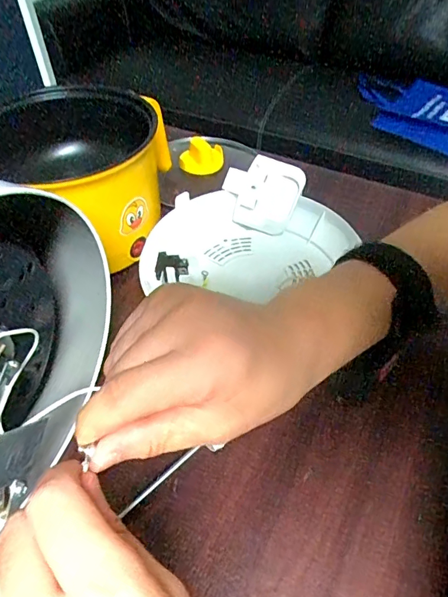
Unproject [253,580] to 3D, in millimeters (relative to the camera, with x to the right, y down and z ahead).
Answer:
(19, 176, 283)

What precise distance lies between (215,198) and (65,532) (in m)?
0.386

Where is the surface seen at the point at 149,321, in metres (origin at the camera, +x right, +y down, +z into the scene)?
(-0.033, 0.010, 0.199)

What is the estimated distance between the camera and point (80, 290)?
0.347 metres

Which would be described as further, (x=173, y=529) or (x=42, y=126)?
(x=42, y=126)

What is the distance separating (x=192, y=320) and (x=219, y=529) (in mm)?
182

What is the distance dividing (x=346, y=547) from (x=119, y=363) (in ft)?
0.683

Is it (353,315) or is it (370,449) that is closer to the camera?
(353,315)

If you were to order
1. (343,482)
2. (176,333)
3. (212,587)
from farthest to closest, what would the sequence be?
(343,482), (212,587), (176,333)

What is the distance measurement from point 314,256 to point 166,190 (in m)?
0.225

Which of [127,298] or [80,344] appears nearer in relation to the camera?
[80,344]

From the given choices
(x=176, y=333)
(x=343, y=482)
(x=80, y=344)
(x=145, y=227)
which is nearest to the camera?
(x=176, y=333)

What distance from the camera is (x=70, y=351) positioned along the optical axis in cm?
34.9

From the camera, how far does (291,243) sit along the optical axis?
1.604ft

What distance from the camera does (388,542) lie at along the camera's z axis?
0.292m

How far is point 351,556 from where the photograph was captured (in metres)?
0.290

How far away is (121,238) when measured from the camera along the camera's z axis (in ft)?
1.384

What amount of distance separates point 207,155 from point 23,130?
0.693 feet

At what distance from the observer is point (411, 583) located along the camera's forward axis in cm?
28.1

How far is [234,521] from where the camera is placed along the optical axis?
1.001ft

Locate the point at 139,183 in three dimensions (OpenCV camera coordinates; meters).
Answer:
(-0.077, -0.104, 0.411)

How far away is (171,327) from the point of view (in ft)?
0.621

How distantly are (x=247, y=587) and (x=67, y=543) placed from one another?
0.594 feet
